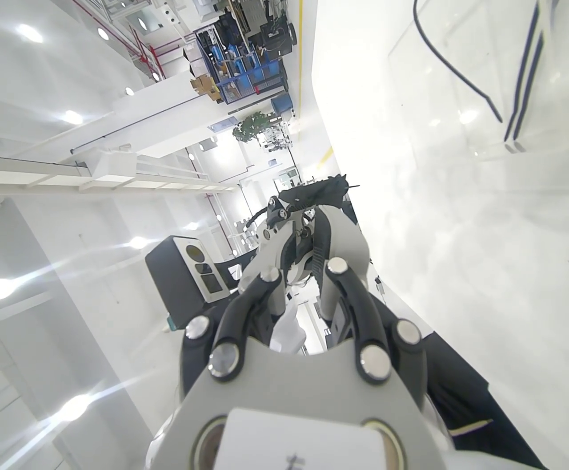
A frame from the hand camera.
From this vantage point, how far off is point [259, 168]? (in feet) Roughly is fine.
20
Need depth of point [280, 123] from the camera. (in feet) Roughly is fine.
18
Depth reading at point [188, 86]? (in feet) Roughly is fine.
14
Camera-wise, point [278, 38] or point [107, 197], which is closer?
point [278, 38]
Find the distance between point [409, 208] and the camera. (in feet) Roughly is fine.
1
How far is point [259, 168] located from point [376, 351]? (in feet) Roughly is fine.
21
Measure point [409, 208] to point [280, 123], straight line. (in feet) Roughly is fine.
19
